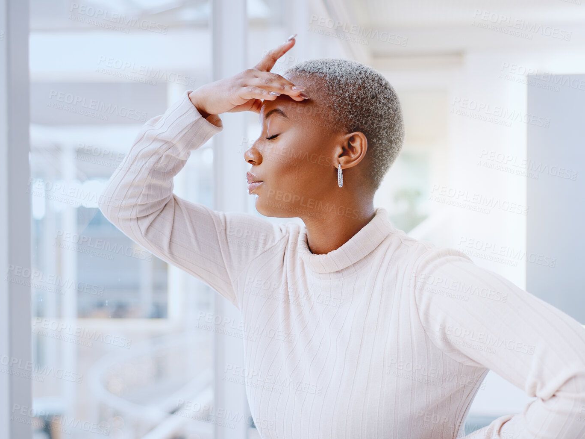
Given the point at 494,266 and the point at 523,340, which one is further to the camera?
the point at 494,266

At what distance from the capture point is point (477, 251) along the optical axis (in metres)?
3.69

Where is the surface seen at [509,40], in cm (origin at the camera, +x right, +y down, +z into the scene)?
(159, -131, 366)

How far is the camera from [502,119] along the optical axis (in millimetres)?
3590

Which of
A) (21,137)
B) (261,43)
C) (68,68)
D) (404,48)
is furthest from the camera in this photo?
(404,48)

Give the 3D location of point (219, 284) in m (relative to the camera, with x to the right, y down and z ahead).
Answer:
(-0.14, 0.13, 1.02)

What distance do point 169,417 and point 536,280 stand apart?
8.77ft

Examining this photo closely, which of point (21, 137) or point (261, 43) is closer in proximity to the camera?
point (21, 137)

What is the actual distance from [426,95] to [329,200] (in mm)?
3396

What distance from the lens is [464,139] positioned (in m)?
3.74

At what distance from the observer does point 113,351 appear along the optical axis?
1486 millimetres

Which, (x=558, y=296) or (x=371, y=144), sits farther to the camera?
(x=558, y=296)

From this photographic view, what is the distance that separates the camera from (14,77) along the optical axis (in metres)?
0.83

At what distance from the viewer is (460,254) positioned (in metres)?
0.83

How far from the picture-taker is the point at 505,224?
3564mm

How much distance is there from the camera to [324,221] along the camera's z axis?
92 centimetres

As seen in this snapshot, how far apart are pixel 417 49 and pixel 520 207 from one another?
1.48 meters

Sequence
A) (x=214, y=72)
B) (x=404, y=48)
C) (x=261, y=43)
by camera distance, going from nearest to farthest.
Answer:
(x=214, y=72) < (x=261, y=43) < (x=404, y=48)

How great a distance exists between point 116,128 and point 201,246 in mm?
692

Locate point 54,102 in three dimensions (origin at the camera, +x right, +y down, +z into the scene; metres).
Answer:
(-0.52, -0.26, 1.14)

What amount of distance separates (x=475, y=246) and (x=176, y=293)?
2.43 m

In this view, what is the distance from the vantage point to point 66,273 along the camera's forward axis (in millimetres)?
1220

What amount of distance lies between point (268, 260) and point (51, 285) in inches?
20.5
